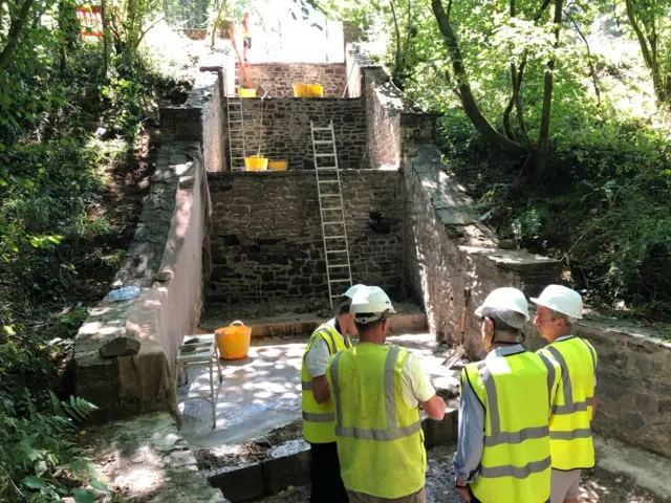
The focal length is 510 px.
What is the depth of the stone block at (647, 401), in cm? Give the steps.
Opposite edges: (633, 401), (658, 401)
Physical size ≈ 19.8 cm
Apparent size = 658 - 633 = 25 px
Distance from the camera = focal length × physical size / apparent size = 510 × 19.8 / 25 = 403.9 cm
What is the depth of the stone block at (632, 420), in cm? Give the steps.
Opposite edges: (619, 420), (644, 420)
Physical size ≈ 19.8 cm
Apparent size = 644 - 619 = 25 px
Distance from the camera = focal length × physical size / apparent size = 510 × 19.8 / 25 = 403.9 cm
